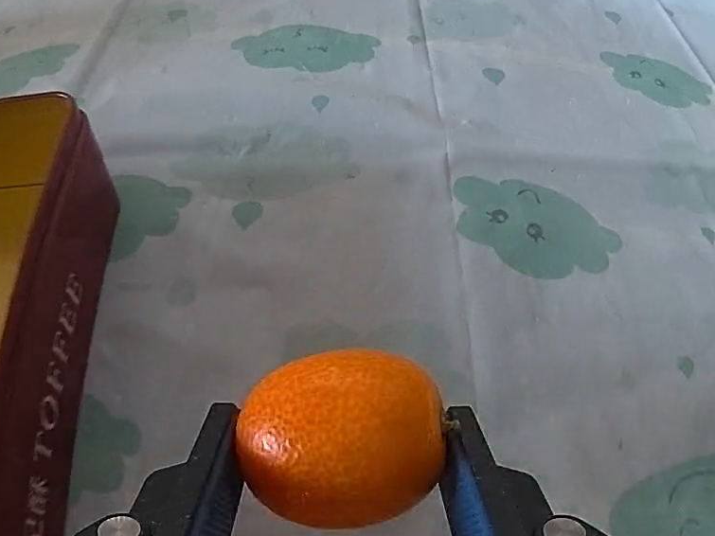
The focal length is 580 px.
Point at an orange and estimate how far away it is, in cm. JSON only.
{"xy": [338, 437], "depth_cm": 9.6}
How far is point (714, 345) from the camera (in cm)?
18.1
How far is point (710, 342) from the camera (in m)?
0.18
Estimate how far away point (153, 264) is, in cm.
20.1
